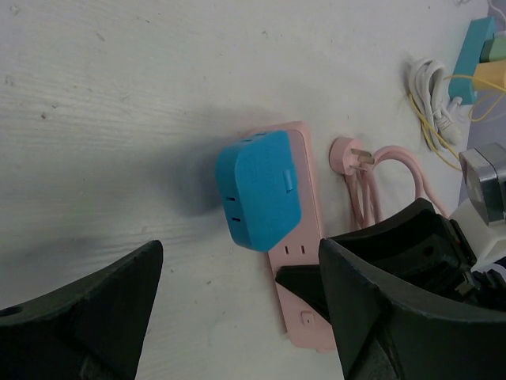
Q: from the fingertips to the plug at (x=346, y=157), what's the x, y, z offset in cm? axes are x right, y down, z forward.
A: (9.3, -5.7, 14.6)
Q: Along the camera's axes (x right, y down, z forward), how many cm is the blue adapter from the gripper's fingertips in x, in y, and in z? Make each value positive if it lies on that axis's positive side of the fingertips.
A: (0.7, -3.5, 2.0)
